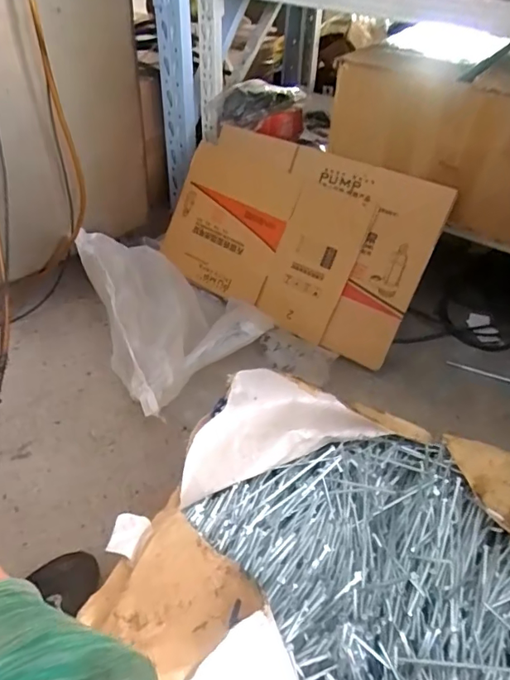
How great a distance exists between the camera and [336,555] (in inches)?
25.24

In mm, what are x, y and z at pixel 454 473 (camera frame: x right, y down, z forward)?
(288, 192, 717)

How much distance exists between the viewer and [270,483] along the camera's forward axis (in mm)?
697

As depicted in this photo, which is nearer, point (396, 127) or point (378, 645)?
point (378, 645)

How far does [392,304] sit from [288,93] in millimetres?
604

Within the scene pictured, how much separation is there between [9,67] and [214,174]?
45.0cm

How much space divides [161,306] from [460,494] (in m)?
0.628

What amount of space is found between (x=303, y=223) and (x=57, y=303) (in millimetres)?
590

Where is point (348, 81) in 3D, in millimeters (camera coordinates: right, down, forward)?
(178, -489, 942)

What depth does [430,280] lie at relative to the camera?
1.259 m

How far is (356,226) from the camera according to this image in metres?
1.015

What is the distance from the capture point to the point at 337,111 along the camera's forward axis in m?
0.983

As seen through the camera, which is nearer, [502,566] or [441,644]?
[441,644]

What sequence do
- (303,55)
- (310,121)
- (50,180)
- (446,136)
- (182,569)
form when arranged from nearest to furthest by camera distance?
(182,569) → (446,136) → (50,180) → (310,121) → (303,55)

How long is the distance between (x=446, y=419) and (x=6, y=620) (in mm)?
911

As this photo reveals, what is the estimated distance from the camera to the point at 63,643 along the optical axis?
0.190 metres

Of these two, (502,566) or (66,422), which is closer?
(502,566)

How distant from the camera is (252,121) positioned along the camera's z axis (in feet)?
3.887

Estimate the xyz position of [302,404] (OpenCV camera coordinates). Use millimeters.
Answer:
(69, 93, 724)

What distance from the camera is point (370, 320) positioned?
3.366ft

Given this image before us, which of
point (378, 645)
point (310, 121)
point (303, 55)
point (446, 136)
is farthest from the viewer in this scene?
point (303, 55)

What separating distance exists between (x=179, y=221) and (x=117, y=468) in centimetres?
64.5

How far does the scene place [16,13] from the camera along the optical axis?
0.812m
